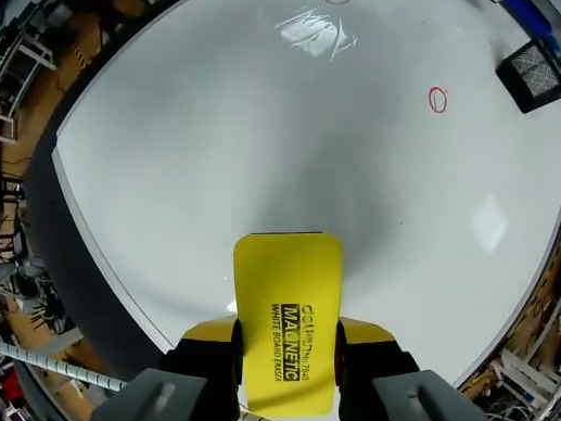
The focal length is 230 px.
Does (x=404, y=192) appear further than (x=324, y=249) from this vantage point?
Yes

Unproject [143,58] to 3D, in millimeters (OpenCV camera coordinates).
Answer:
(-155, -173, 180)

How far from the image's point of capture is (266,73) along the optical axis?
6.66 inches

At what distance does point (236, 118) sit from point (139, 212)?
0.374ft

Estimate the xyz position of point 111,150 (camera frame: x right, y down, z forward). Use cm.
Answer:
(-17.0, -6.2, 17.8)

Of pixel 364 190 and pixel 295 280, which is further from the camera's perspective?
pixel 364 190

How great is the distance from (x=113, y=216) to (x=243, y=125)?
147 millimetres

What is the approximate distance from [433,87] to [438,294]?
0.629 ft

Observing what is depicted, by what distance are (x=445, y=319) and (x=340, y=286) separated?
155mm

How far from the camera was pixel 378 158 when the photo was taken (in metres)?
0.16

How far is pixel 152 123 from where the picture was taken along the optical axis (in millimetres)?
175

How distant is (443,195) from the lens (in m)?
0.16

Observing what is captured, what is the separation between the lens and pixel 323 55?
0.17m

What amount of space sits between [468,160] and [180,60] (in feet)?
0.95

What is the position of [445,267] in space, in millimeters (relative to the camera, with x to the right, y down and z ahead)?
(140, 47, 153)

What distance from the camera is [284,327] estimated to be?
0.291 feet

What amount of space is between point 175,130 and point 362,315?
21.6 cm

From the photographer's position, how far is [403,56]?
0.16 meters

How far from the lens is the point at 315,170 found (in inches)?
6.43

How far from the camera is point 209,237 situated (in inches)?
6.57

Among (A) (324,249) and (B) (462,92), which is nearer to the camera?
(A) (324,249)
